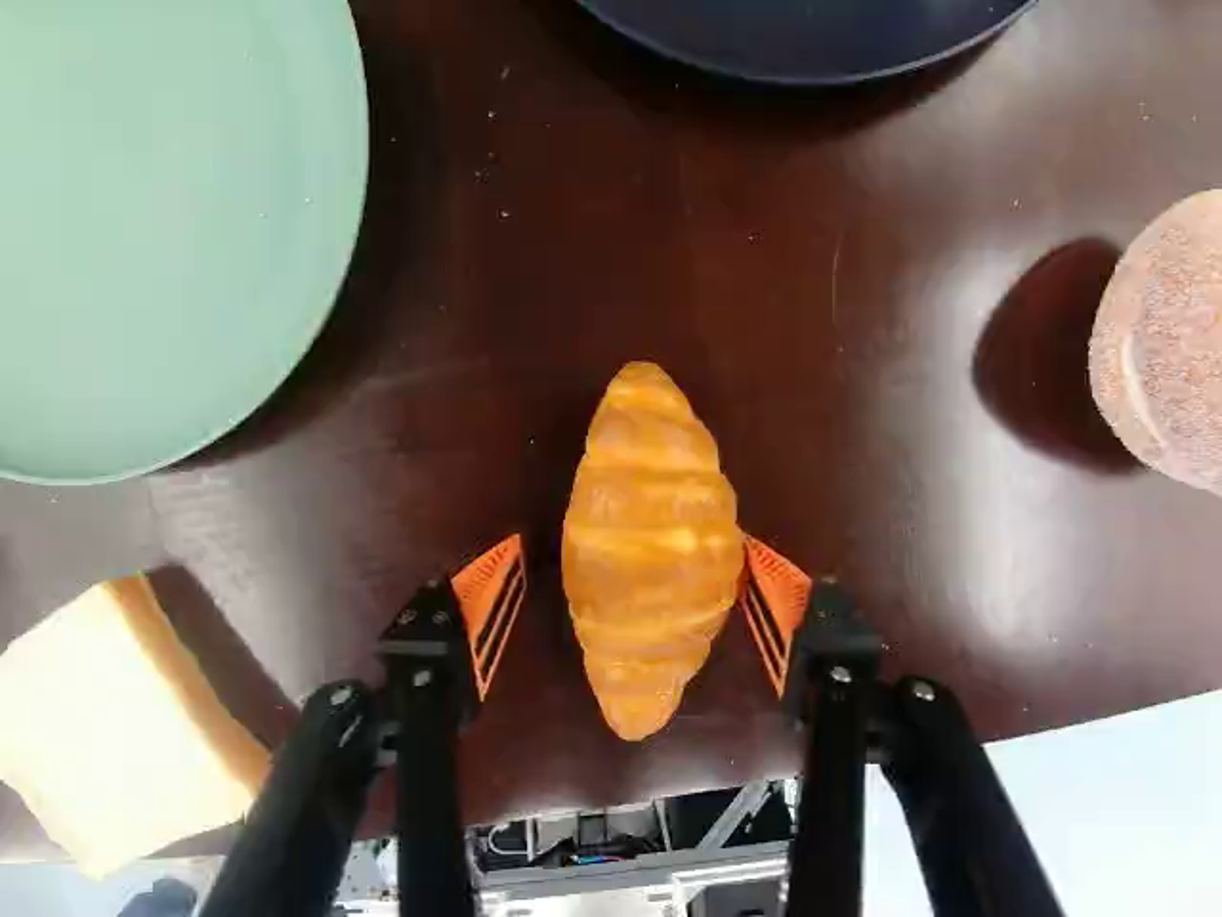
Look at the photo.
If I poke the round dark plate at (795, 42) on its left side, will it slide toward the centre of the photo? No.
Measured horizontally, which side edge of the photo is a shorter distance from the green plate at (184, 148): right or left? Left.
